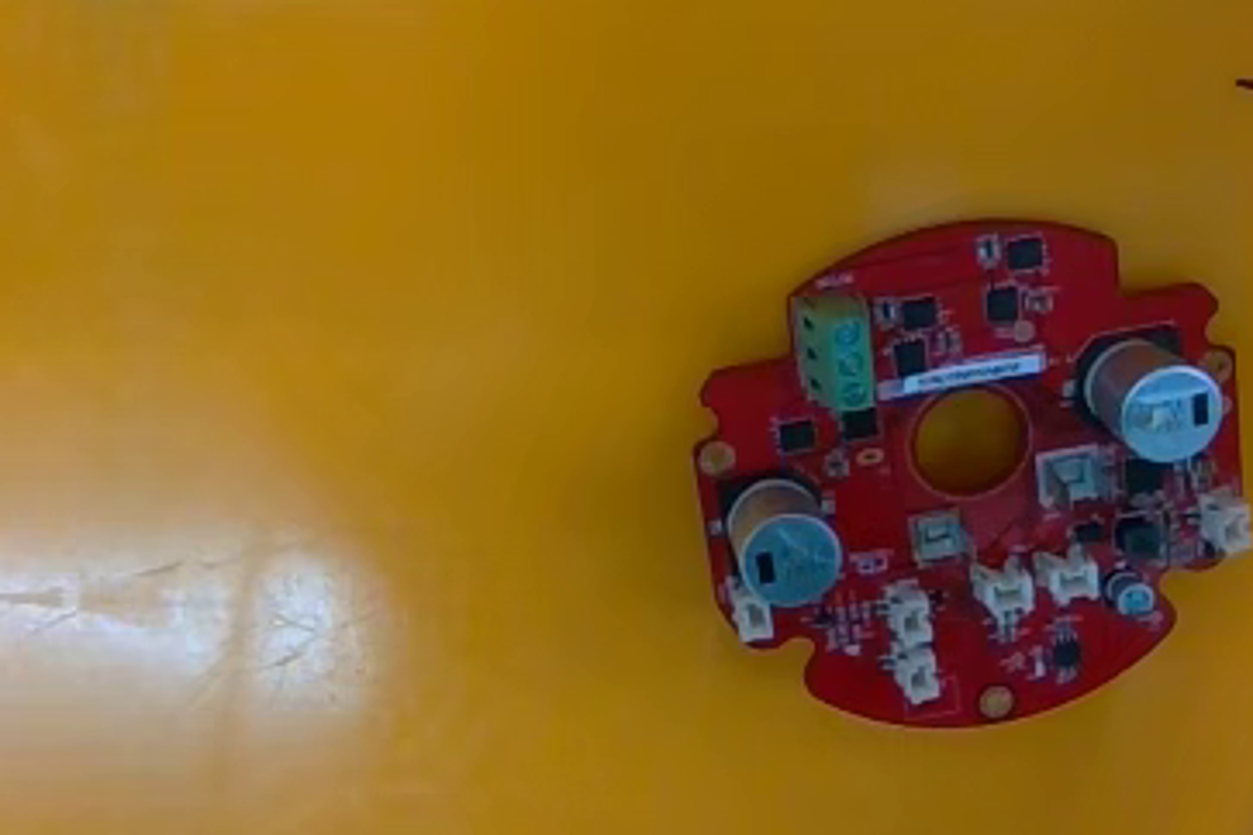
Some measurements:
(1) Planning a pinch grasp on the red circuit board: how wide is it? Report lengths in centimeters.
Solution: 9.1 centimeters
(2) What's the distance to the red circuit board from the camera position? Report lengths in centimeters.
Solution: 22.1 centimeters
